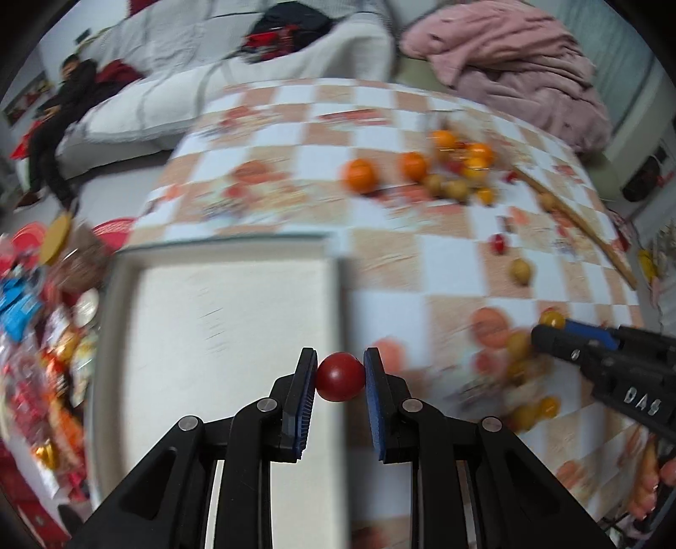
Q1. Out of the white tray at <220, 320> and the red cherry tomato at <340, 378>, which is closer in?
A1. That's the red cherry tomato.

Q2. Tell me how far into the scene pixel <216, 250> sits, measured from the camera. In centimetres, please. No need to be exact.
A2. Somewhere near 20 centimetres.

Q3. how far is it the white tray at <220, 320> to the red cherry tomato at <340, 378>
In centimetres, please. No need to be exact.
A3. My estimate is 13 centimetres.

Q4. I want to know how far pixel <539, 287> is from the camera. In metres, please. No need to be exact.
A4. Depth: 0.22 metres.

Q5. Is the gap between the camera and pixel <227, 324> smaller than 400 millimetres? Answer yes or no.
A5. yes

